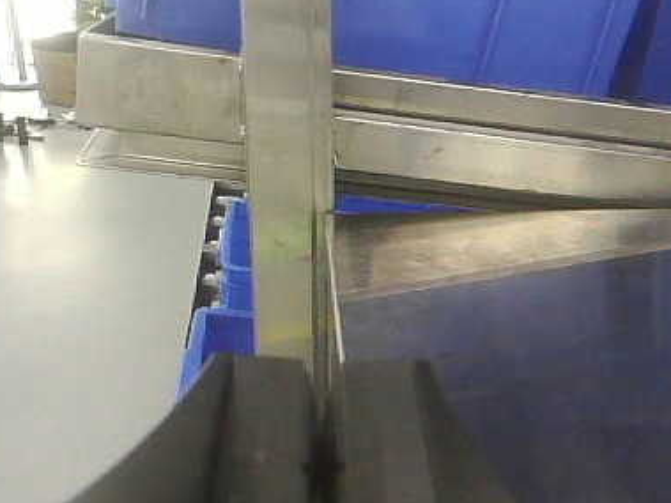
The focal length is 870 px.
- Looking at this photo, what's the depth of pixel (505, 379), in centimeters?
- Approx. 42.3 centimeters.
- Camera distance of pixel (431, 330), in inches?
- Approx. 18.5 inches.
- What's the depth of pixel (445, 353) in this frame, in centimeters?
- Approx. 44.6 centimeters.
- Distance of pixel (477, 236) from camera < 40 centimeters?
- No.
